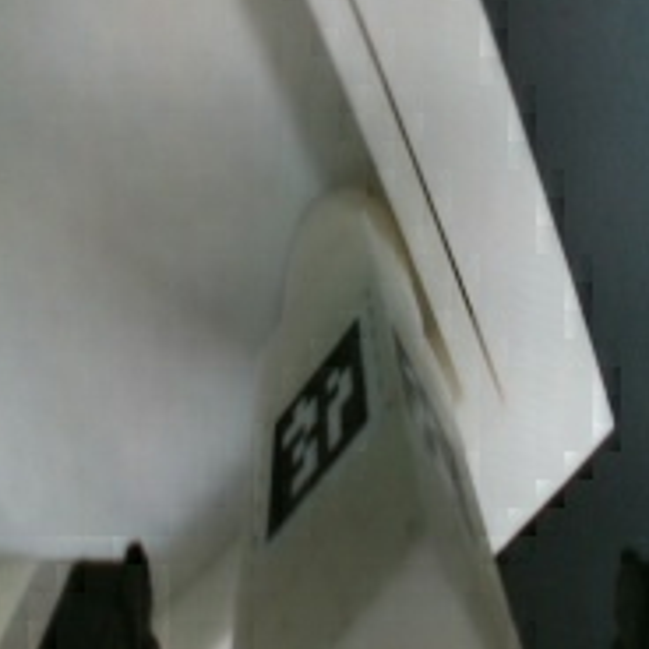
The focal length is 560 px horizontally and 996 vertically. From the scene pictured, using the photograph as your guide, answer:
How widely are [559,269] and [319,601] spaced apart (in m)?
0.08

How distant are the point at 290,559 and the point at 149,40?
90 millimetres

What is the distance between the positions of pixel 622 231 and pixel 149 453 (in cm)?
14.0

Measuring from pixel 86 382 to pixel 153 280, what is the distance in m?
0.03

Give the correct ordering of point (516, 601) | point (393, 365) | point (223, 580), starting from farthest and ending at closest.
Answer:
point (516, 601) > point (223, 580) > point (393, 365)

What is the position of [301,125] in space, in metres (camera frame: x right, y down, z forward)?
(-0.006, -0.029, 0.143)

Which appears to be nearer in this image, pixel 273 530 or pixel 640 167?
pixel 273 530

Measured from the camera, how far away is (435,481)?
7.6 cm

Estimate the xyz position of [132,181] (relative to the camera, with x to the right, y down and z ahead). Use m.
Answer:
(-0.050, -0.021, 0.146)

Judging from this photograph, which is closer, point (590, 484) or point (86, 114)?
point (86, 114)

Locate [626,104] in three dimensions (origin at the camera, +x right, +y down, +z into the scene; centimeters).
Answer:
(8.1, -3.3, 14.7)

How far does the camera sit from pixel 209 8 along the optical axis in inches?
5.36

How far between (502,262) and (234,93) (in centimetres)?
7.0

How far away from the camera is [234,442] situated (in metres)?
0.16

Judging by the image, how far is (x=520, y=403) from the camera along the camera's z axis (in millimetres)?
134

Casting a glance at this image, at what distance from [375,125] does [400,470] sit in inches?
2.26

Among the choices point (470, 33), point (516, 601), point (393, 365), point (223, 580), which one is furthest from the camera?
point (516, 601)

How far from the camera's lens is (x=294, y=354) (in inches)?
3.80

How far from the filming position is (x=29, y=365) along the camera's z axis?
0.16 metres

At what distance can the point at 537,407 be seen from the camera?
0.13 metres

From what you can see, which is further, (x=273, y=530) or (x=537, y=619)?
(x=537, y=619)

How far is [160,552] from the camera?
0.562 feet

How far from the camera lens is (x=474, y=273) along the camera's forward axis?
126mm
